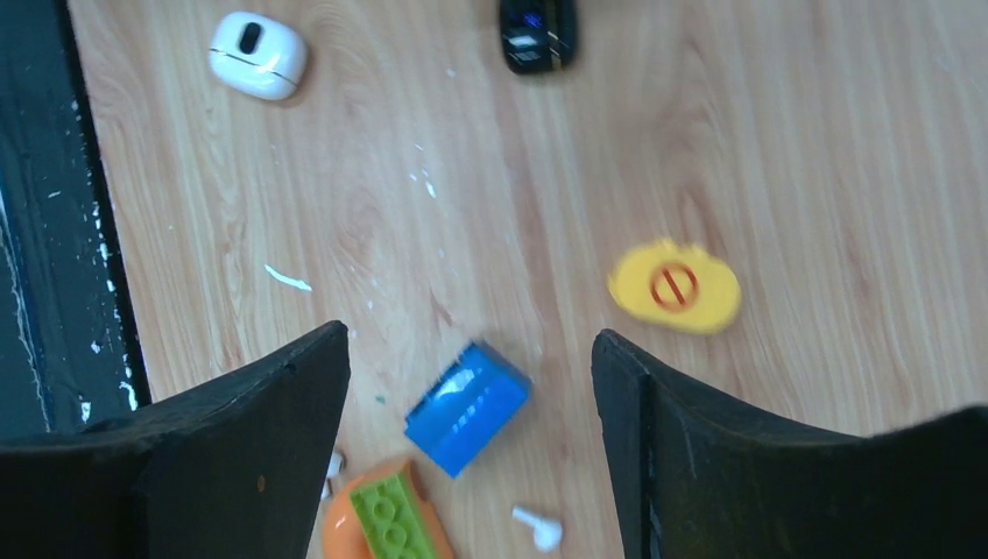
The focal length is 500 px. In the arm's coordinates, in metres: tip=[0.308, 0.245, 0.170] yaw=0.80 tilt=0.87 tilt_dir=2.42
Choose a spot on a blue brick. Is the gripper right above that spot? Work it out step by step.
Blue brick: pixel (478, 395)
Going straight down, the gripper lands at: (497, 304)
Error right in the picture ≈ -0.009 m
Error up in the picture ≈ -0.047 m
Picture right, in the arm's axes = (cos(yaw), sin(yaw)) = (cos(0.80), sin(0.80)) = (0.697, 0.717)
Picture up, in the arm's axes = (-sin(yaw), cos(yaw)) = (-0.717, 0.697)
Move = error right × picture right + error up × picture up = -0.009 × (0.697, 0.717) + (-0.047) × (-0.717, 0.697) = (0.027, -0.039) m
Target = tip + move = (0.308, 0.245) + (0.027, -0.039) = (0.335, 0.206) m
Length of the move = √(0.027² + (-0.039)²) = 0.047 m
Lined up (within 0.02 m)? 0.047 ≥ 0.02, so no
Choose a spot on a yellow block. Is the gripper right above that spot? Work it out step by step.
Yellow block: pixel (674, 285)
Going straight down, the gripper lands at: (497, 304)
Error right in the picture ≈ 0.094 m
Error up in the picture ≈ 0.011 m
Picture right, in the arm's axes = (cos(yaw), sin(yaw)) = (cos(0.80), sin(0.80)) = (0.697, 0.717)
Picture up, in the arm's axes = (-sin(yaw), cos(yaw)) = (-0.717, 0.697)
Move = error right × picture right + error up × picture up = 0.094 × (0.697, 0.717) + 0.011 × (-0.717, 0.697) = (0.058, 0.075) m
Target = tip + move = (0.308, 0.245) + (0.058, 0.075) = (0.366, 0.320) m
Length of the move = √(0.058² + 0.075²) = 0.095 m
Lined up (within 0.02 m)? 0.095 ≥ 0.02, so no
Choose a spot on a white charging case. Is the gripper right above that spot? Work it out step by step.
White charging case: pixel (255, 49)
Going straight down, the gripper lands at: (497, 304)
Error right in the picture ≈ -0.136 m
Error up in the picture ≈ 0.149 m
Picture right, in the arm's axes = (cos(yaw), sin(yaw)) = (cos(0.80), sin(0.80)) = (0.697, 0.717)
Picture up, in the arm's axes = (-sin(yaw), cos(yaw)) = (-0.717, 0.697)
Move = error right × picture right + error up × picture up = -0.136 × (0.697, 0.717) + 0.149 × (-0.717, 0.697) = (-0.202, 0.006) m
Target = tip + move = (0.308, 0.245) + (-0.202, 0.006) = (0.106, 0.251) m
Length of the move = √((-0.202)² + 0.006²) = 0.202 m
Lined up (within 0.02 m)? 0.202 ≥ 0.02, so no
